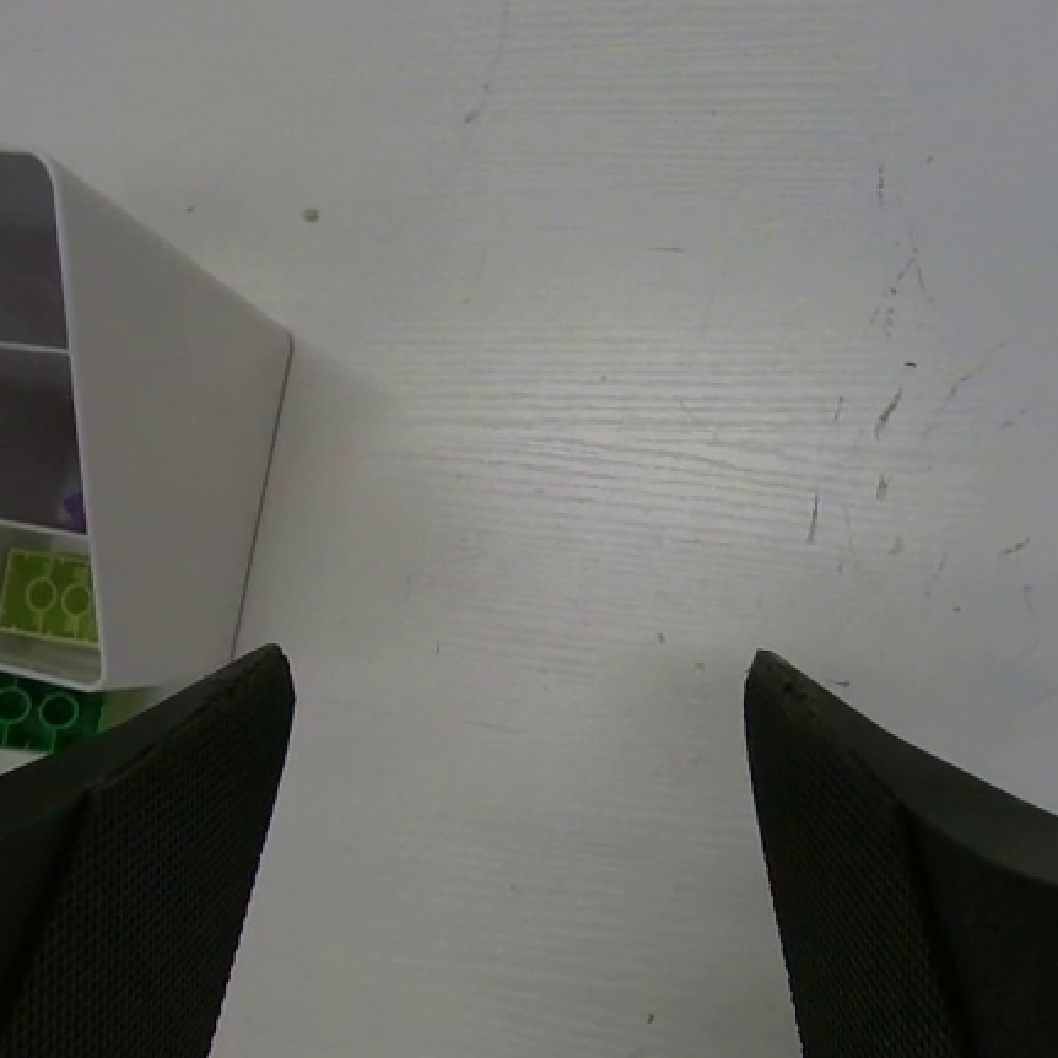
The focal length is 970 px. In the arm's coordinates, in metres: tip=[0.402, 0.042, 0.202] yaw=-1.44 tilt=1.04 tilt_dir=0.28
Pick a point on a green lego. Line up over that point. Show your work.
Green lego: pixel (45, 602)
Going straight down, the gripper lands at: (667, 685)
Offset right in the image ≈ -0.233 m
Offset up in the image ≈ 0.030 m
Image right, in the arm's axes = (cos(yaw), sin(yaw)) = (cos(-1.44), sin(-1.44)) = (0.130, -0.991)
Image up, in the arm's axes = (-sin(yaw), cos(yaw)) = (0.991, 0.130)
Move = offset right × image right + offset up × image up = -0.233 × (0.130, -0.991) + 0.030 × (0.991, 0.130) = (-0.001, 0.235) m
Target = tip + move = (0.402, 0.042) + (-0.001, 0.235) = (0.401, 0.277) m
Length of the move = √((-0.001)² + 0.235²) = 0.235 m
Lined up before moving (within 0.02 m)? 0.235 ≥ 0.02, so no
